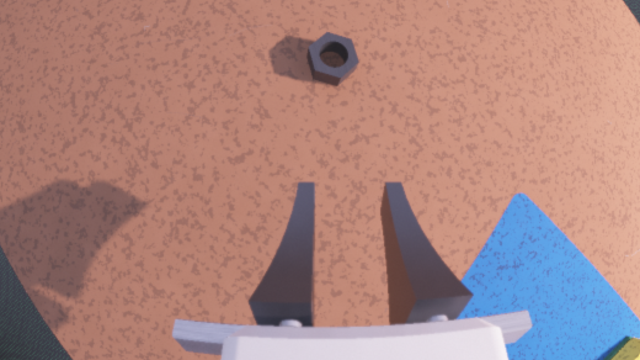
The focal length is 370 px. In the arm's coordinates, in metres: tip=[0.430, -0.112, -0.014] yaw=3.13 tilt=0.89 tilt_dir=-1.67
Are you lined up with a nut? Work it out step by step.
Nut: at (336, 47)
Spot straight below the gripper: (325, 204)
Gap right in the image: about 0.006 m
Gap up in the image: about 0.089 m
Image right, in the arm's axes = (cos(yaw), sin(yaw)) = (cos(3.13), sin(3.13)) = (-1.000, 0.012)
Image up, in the arm's axes = (-sin(yaw), cos(yaw)) = (-0.012, -1.000)
Move = gap right * image right + gap up * image up = 0.006 * (-1.000, 0.012) + 0.089 * (-0.012, -1.000) = (-0.007, -0.089) m
New position = tip + move = (0.430, -0.112) + (-0.007, -0.089) = (0.423, -0.201) m
Length of the move = sqrt((-0.007)^2 + (-0.089)^2) = 0.089 m
Lined up (within 0.02 m)? 0.089 >= 0.02, so no
